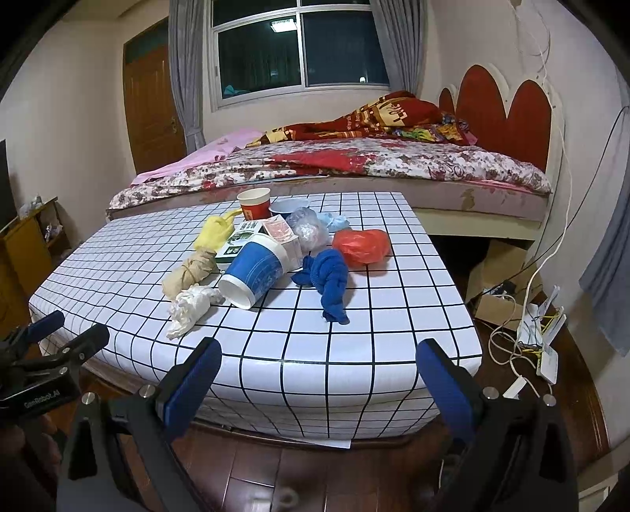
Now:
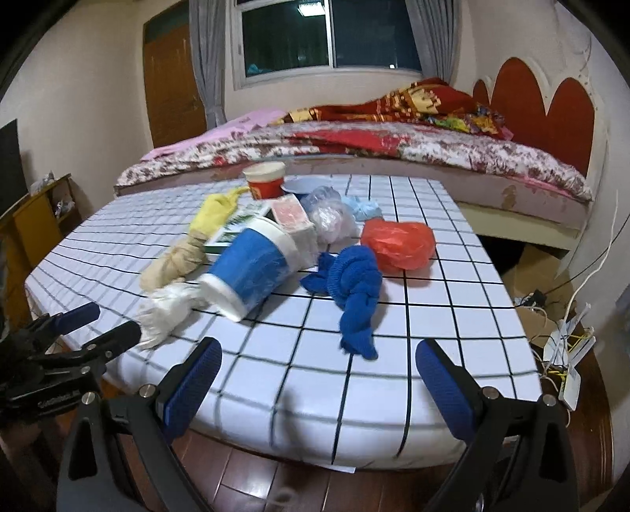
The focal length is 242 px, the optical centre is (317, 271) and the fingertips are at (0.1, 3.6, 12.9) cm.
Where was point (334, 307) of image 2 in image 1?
[316, 294]
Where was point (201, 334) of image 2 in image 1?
[221, 321]
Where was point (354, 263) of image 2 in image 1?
[327, 260]
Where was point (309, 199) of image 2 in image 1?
[292, 218]
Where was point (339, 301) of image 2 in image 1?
[319, 288]
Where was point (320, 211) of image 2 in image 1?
[301, 227]
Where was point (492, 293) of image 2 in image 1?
[437, 276]
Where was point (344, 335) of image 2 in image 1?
[324, 309]
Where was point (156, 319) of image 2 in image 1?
[186, 311]
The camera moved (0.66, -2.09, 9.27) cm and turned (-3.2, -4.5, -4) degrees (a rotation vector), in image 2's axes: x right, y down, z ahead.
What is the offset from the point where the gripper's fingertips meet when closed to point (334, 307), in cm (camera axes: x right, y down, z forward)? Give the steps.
Match in image 1: (316, 294)
Lens distortion: small
With the camera's turn undone = (316, 294) rotated by (3.2, 4.5, 4) degrees = (334, 281)
Disparity in y = 281 - 307 = -26 px
Pixels from centre = 281 - 271 = 10 px
Depth = (focal length × move down - pixels from centre × move ahead) / disparity = (242 × (-2.09) - 10 × 9.27) / (-26) = (-505.78 - 92.7) / (-26) = -598.48 / (-26) = 23.0 cm
Right of the camera = (x - centre x) × depth / focal length = (334 - 317) × 23.0 / 242 = 1.6 cm
Down from the camera = (y - centre y) × depth / focal length = (307 - 271) × 23.0 / 242 = 3.4 cm
From the fingertips = (right, down, depth) - fingertips = (1.6, 3.4, 23.0) - (0.1, 3.6, 12.9) = (1.5, -0.2, 10.1) cm
Between the fingers? no
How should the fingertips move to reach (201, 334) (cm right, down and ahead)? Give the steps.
Match in image 1: (221, 321)
Lens distortion: too large to triangulate
Depth ≈ 20.6 cm
Right of the camera ≈ -11.0 cm
Down from the camera ≈ 6.0 cm
From the fingertips = (right, down, depth) - fingertips = (-11.0, 6.0, 20.6) - (0.1, 3.6, 12.9) = (-11.1, 2.4, 7.7) cm
Between the fingers? no
